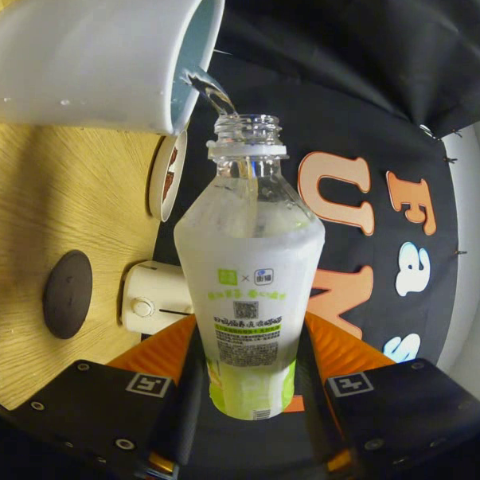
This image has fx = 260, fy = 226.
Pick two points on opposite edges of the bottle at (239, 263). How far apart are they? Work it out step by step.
Actual size ≈ 4.9 cm
Edges: (178, 251), (313, 279)
Size in pixels = √((313 − 178)² + (279 − 251)²) = 138 px
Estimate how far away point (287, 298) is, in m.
0.087
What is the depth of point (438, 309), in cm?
81.1
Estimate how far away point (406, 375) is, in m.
0.057
